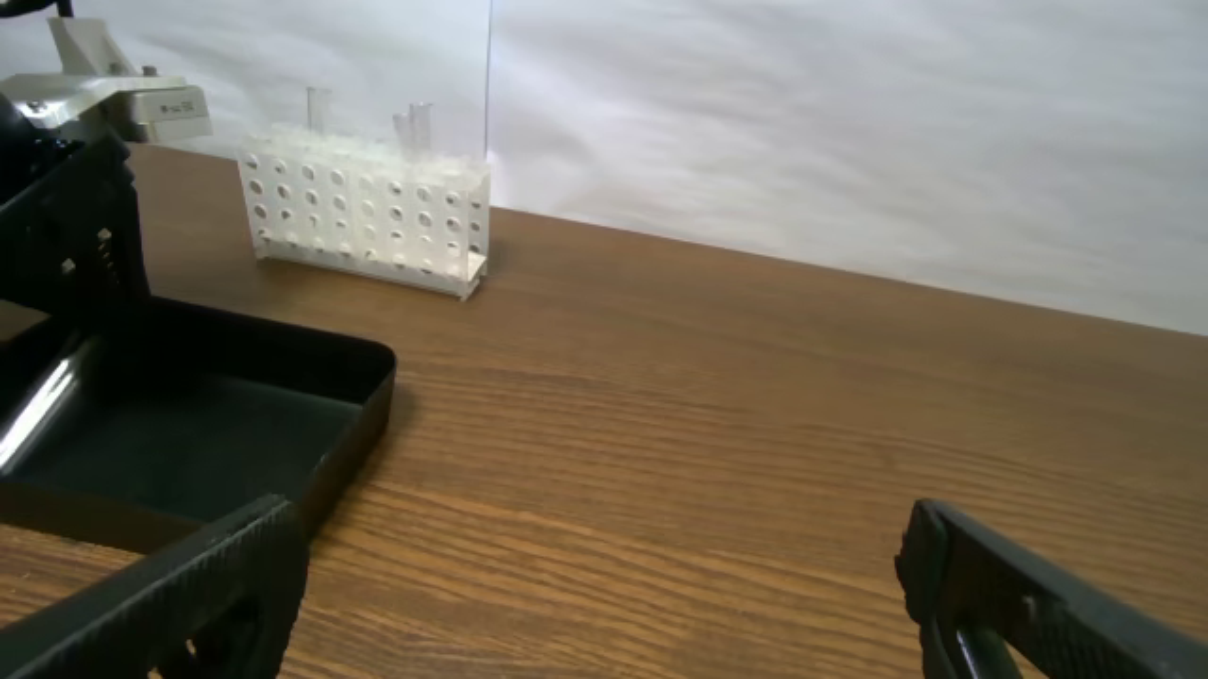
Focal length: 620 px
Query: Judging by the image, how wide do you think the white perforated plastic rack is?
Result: Looks like 10.0 cm.
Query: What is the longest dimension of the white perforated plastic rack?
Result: 18.7 cm.
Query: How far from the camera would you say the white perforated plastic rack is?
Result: Its depth is about 46.4 cm.
